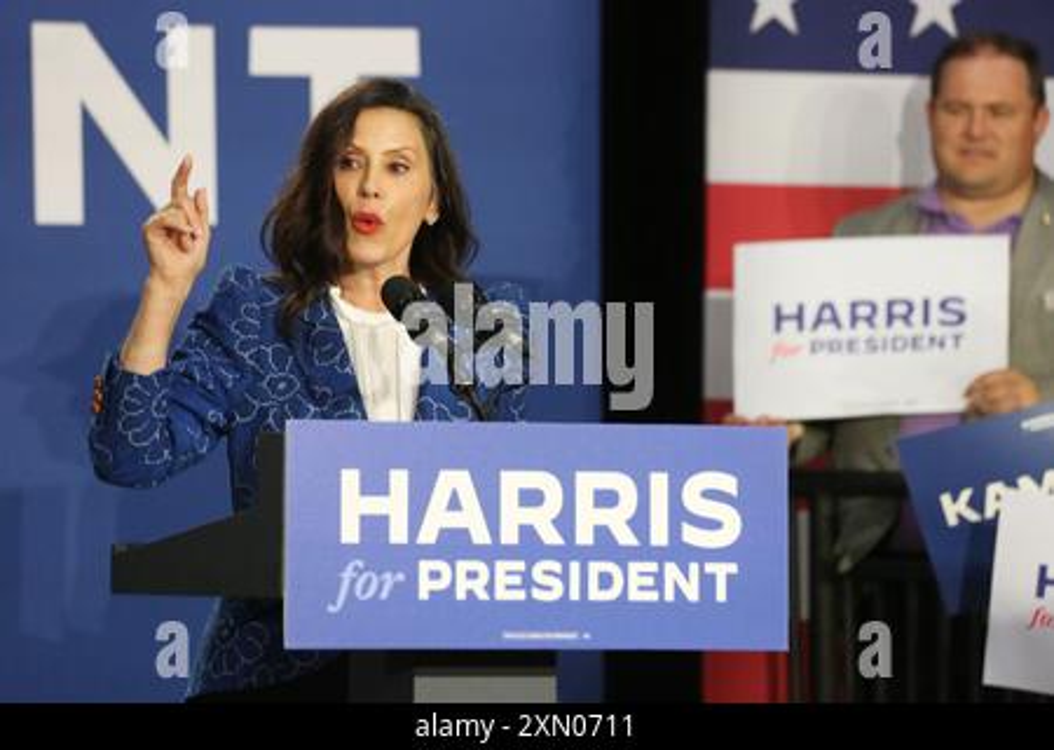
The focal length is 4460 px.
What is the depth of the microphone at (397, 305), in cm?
738.7
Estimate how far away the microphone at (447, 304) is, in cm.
758.6
